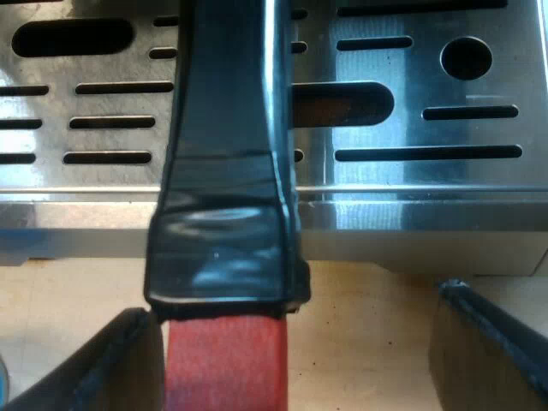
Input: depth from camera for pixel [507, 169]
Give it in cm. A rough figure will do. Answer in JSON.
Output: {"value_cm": 19}
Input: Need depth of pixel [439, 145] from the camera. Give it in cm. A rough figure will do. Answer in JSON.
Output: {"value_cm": 19}
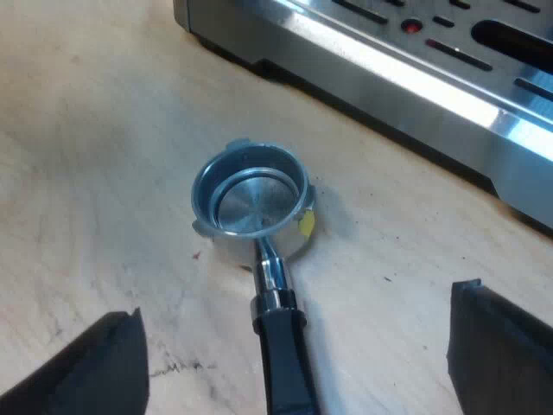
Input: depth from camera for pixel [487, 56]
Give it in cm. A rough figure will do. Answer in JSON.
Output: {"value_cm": 26}
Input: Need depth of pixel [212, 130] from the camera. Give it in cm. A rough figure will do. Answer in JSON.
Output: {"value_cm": 33}
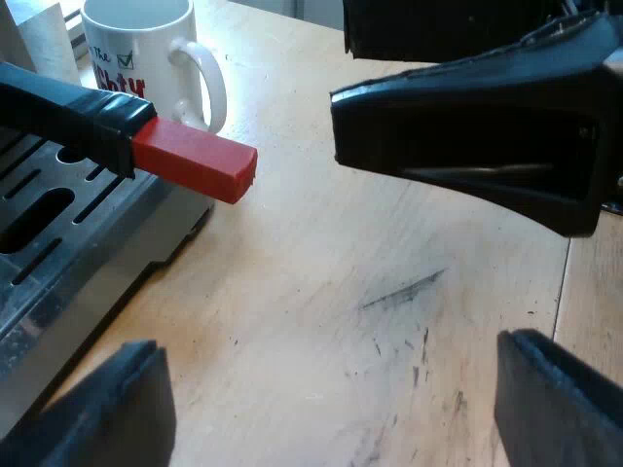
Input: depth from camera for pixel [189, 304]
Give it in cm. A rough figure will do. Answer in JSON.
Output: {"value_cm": 37}
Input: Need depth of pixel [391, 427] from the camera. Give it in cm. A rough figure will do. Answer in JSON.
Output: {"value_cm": 32}
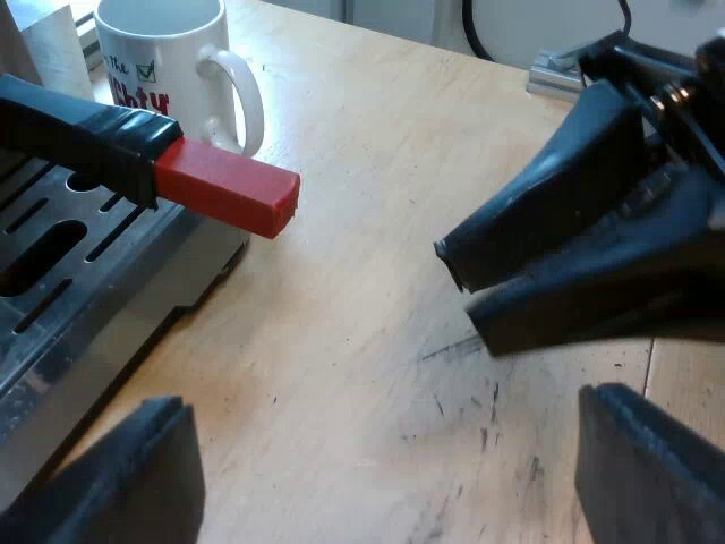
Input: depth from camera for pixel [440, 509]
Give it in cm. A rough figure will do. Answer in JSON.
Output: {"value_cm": 32}
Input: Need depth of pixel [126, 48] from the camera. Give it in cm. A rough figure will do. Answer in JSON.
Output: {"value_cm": 42}
